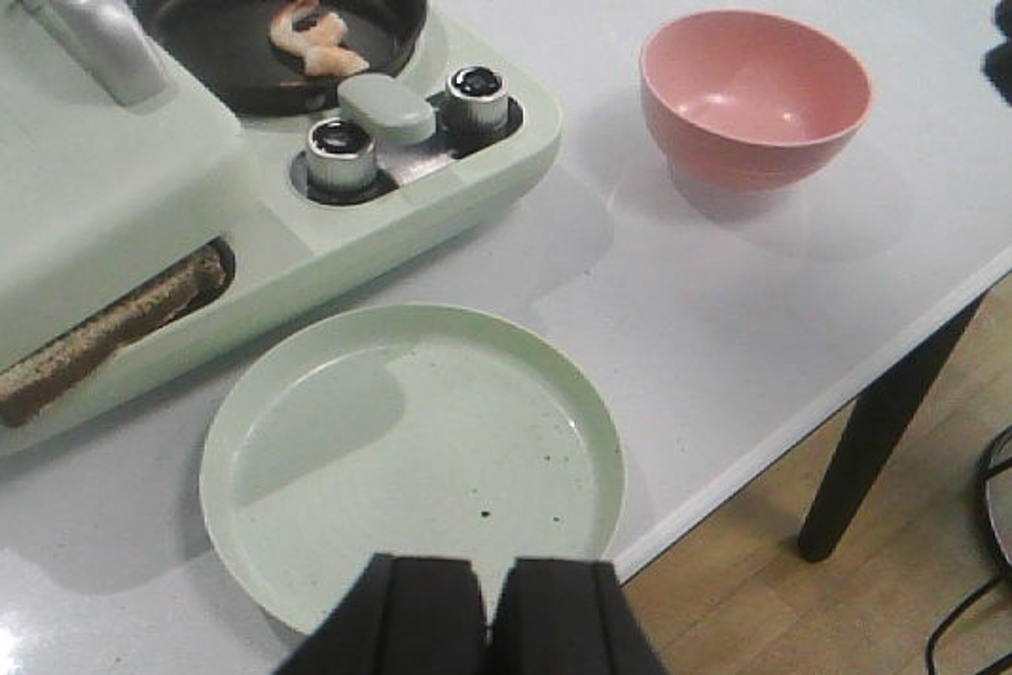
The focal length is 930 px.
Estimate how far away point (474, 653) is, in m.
0.094
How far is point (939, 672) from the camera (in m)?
1.230
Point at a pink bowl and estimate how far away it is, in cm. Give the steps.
Pixel: (751, 95)
Edge pixels: (643, 100), (870, 100)
Span in the image = 870 - 643 = 227 px
Actual span ≈ 13.1 cm
Depth = focal length × actual span / span in the image = 930 × 13.1 / 227 = 53.7 cm
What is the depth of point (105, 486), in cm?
41.6
